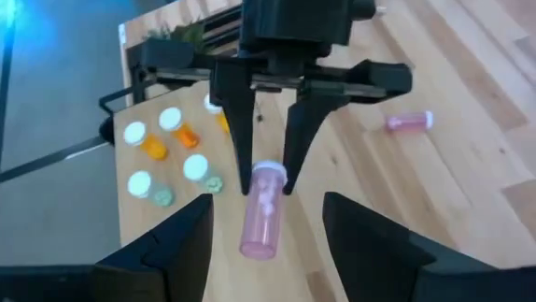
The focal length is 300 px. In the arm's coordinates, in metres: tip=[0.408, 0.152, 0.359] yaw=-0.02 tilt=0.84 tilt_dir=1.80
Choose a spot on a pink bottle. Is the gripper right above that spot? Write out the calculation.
Pink bottle: at (269, 173)
Spot straight below the gripper: (318, 276)
Offset right in the picture ~ -0.013 m
Offset up in the picture ~ 0.047 m
Picture right, in the arm's axes = (cos(yaw), sin(yaw)) = (cos(-0.02), sin(-0.02)) = (1.000, -0.020)
Picture up, in the arm's axes = (-sin(yaw), cos(yaw)) = (0.020, 1.000)
Move = offset right * picture right + offset up * picture up = -0.013 * (1.000, -0.020) + 0.047 * (0.020, 1.000) = (-0.012, 0.047) m
New position = tip + move = (0.408, 0.152) + (-0.012, 0.047) = (0.396, 0.199) m
Distance to move = sqrt((-0.012)**2 + 0.047**2) = 0.049 m
Lined up (within 0.02 m)? 0.049 >= 0.02, so no
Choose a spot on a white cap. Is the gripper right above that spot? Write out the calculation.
White cap: at (196, 162)
Spot straight below the gripper: (318, 276)
Offset right in the picture ~ -0.097 m
Offset up in the picture ~ 0.096 m
Picture right, in the arm's axes = (cos(yaw), sin(yaw)) = (cos(-0.02), sin(-0.02)) = (1.000, -0.020)
Picture up, in the arm's axes = (-sin(yaw), cos(yaw)) = (0.020, 1.000)
Move = offset right * picture right + offset up * picture up = -0.097 * (1.000, -0.020) + 0.096 * (0.020, 1.000) = (-0.095, 0.098) m
New position = tip + move = (0.408, 0.152) + (-0.095, 0.098) = (0.313, 0.250) m
Distance to move = sqrt((-0.095)**2 + 0.098**2) = 0.136 m
Lined up (within 0.02 m)? 0.136 >= 0.02, so no
